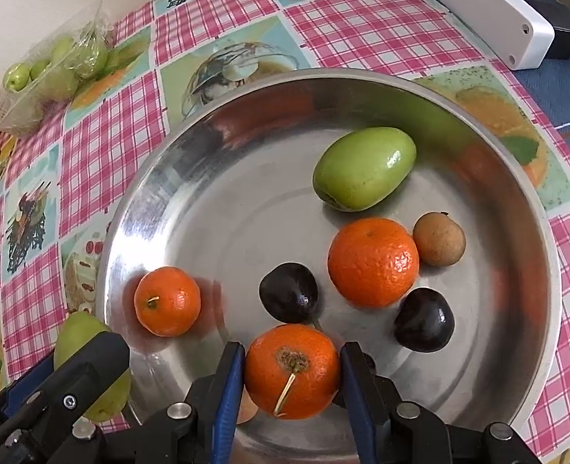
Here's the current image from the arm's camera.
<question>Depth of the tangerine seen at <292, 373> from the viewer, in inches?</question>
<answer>Looks like 3.9 inches.</answer>
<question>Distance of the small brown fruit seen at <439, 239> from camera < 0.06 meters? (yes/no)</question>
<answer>no</answer>
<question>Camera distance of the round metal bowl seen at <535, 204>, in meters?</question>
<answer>Around 0.113 meters.</answer>
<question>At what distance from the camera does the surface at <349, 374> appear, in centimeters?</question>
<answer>Roughly 9.6 centimeters.</answer>
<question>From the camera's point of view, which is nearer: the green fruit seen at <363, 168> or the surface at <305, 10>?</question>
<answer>The green fruit seen at <363, 168> is closest.</answer>
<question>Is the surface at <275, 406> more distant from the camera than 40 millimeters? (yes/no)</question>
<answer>yes</answer>
